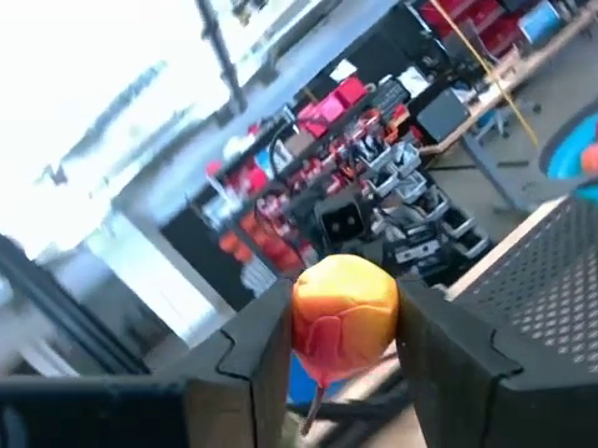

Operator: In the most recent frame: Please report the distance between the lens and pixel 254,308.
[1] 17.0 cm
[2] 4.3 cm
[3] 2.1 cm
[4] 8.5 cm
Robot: [4] 8.5 cm
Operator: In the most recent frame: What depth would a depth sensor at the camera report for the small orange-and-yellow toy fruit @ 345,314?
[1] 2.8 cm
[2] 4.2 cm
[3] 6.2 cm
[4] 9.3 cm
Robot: [4] 9.3 cm
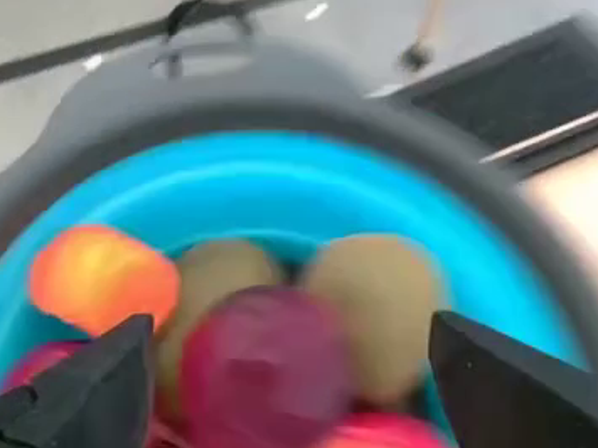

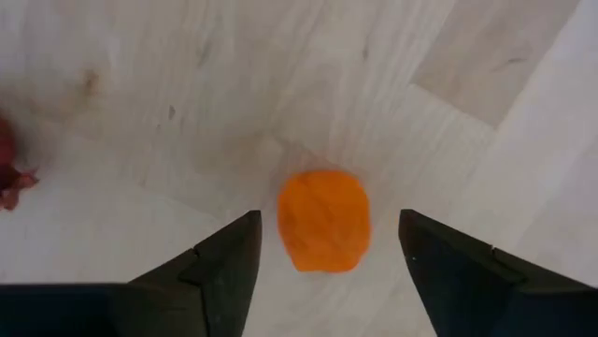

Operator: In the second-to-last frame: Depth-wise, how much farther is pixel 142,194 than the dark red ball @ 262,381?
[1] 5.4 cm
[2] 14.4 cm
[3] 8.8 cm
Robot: [1] 5.4 cm
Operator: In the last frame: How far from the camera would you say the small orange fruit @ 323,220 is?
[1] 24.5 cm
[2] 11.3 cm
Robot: [2] 11.3 cm
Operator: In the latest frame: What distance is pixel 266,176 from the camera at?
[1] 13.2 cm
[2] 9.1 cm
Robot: [1] 13.2 cm
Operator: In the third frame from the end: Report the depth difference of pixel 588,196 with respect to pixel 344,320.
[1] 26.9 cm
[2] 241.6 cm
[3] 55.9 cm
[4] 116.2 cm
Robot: [1] 26.9 cm
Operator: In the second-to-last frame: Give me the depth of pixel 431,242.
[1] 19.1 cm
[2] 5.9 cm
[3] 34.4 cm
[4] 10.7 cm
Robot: [1] 19.1 cm
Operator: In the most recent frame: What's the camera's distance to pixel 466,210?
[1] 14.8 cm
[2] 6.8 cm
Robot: [1] 14.8 cm
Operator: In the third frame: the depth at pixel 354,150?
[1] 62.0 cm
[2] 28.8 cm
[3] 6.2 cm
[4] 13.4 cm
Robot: [4] 13.4 cm
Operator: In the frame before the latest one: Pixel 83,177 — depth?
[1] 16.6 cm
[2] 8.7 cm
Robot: [1] 16.6 cm
